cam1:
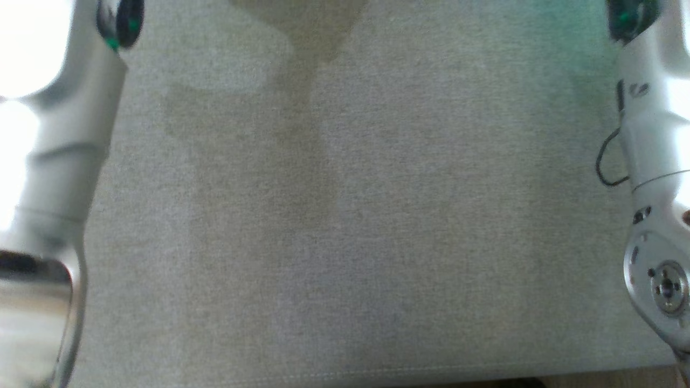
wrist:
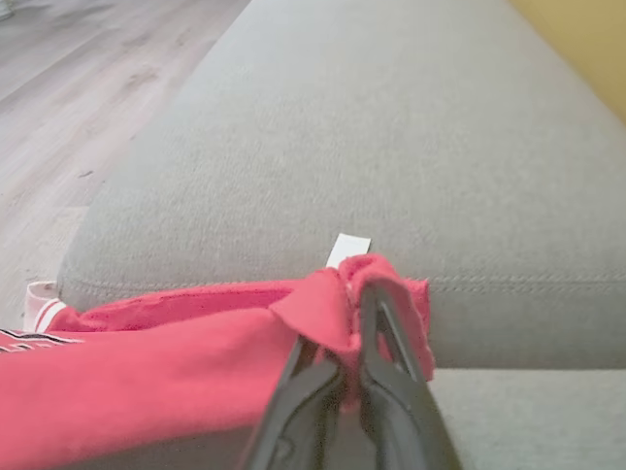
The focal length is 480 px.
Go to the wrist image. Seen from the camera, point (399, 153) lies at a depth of forty-two centimetres.
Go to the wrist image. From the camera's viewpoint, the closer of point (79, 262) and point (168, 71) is point (79, 262).
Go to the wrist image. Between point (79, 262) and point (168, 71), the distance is one hundred fifty-seven centimetres.
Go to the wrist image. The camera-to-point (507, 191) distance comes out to thirty-seven centimetres.
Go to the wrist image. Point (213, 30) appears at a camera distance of two hundred nineteen centimetres.
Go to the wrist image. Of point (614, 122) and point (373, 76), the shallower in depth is point (614, 122).
